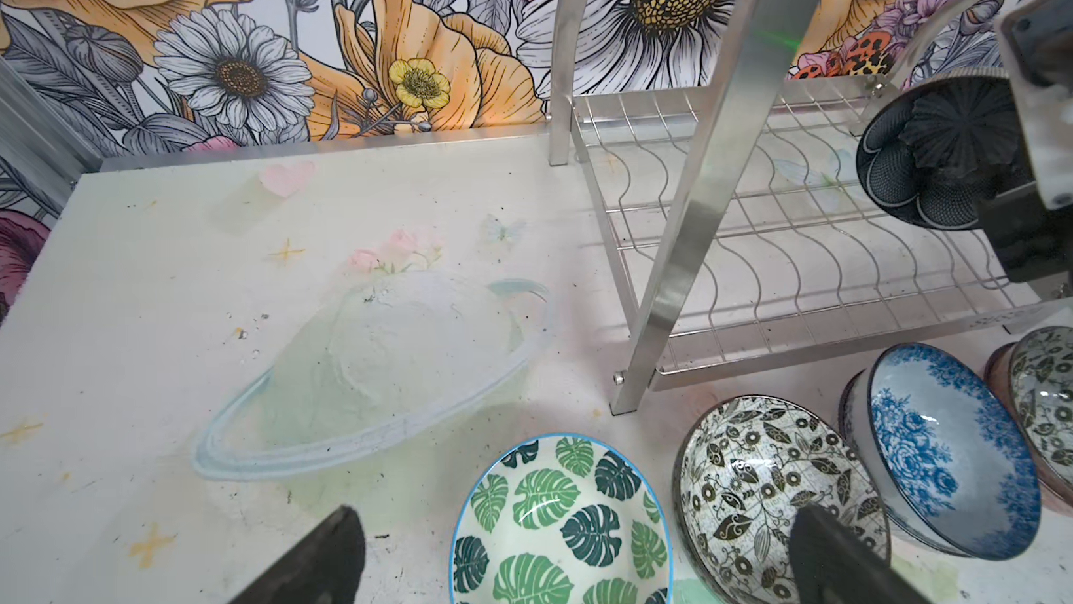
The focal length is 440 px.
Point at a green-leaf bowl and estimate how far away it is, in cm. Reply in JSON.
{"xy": [560, 559], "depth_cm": 28.2}
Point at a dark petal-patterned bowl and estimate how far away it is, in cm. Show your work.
Position in the image: (933, 157)
Edges: (923, 85), (956, 230)
Size in the image = sqrt((956 - 923)^2 + (230 - 85)^2) = 149 px
Real size: about 10.3 cm
Distance = focal length * real size / size in the image = 440 * 10.3 / 149 = 30.4 cm
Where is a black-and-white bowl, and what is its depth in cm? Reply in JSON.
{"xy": [755, 504], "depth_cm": 29.5}
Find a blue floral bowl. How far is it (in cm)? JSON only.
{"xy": [946, 449], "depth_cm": 31.0}
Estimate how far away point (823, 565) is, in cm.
8.7
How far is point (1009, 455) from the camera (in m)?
0.284
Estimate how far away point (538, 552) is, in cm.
28.4
